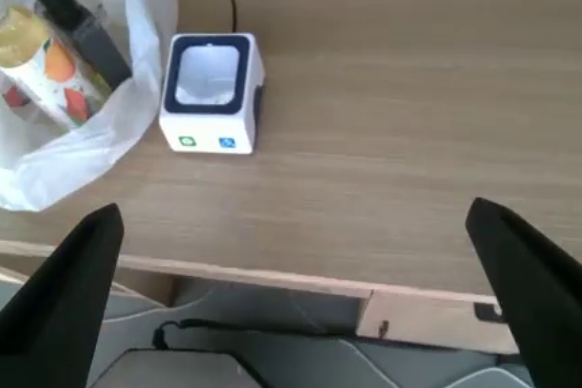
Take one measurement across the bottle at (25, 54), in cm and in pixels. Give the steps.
Real size: about 6.0 cm
Opposite edges: (7, 74), (49, 29)
Size in pixels = sqrt((49 - 7)^2 + (74 - 29)^2) = 62 px
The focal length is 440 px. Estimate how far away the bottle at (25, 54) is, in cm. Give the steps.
Distance = focal length * real size / size in pixels = 440 * 6.0 / 62 = 42.6 cm
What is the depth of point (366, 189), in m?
0.43
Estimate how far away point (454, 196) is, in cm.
41.9
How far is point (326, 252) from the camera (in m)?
0.42
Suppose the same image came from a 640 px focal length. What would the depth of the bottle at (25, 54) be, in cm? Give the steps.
Distance = focal length * real size / size in pixels = 640 * 6.0 / 62 = 61.9 cm
